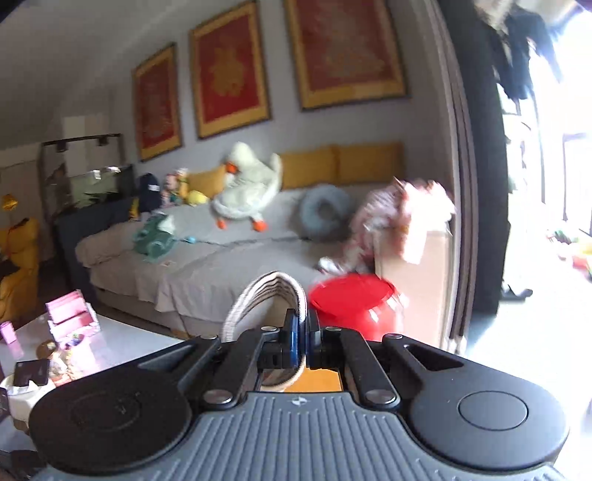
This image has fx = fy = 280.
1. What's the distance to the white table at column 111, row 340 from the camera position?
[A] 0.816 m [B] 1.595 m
A
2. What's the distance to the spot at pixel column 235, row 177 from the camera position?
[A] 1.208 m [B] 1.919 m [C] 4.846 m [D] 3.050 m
B
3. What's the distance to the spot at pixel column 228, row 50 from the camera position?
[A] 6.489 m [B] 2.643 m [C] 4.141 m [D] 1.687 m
D
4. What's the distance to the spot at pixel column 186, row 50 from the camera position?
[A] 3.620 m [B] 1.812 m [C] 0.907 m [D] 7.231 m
B
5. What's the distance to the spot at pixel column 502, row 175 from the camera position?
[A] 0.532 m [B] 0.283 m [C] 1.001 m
C
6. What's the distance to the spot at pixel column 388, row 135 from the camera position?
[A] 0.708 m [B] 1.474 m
B
